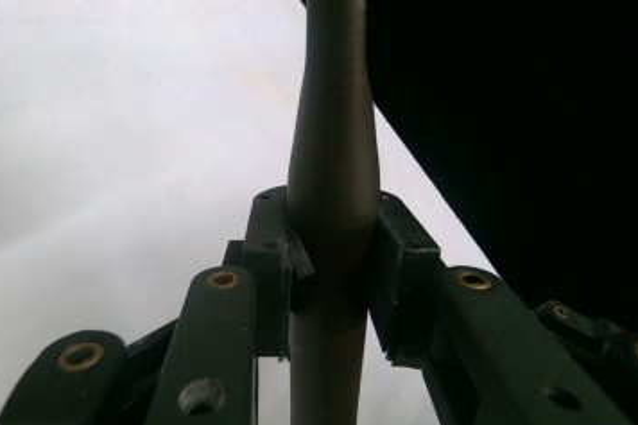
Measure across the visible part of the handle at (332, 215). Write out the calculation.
Actual size ≈ 2.1 cm
Opposite edges: (286, 212), (378, 219)
Size in the image = √((378 − 286)² + (219 − 212)²) = 92 px
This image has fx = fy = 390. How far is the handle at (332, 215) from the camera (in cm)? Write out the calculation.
Distance from the camera = focal length × actual size / size in the image = 390 × 2.1 / 92 = 8.9 cm
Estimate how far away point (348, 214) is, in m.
0.085
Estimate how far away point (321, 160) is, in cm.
8.3
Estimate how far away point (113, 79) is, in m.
0.236
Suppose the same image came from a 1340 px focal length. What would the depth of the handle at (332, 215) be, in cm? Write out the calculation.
Distance from the camera = focal length × actual size / size in the image = 1340 × 2.1 / 92 = 30.6 cm
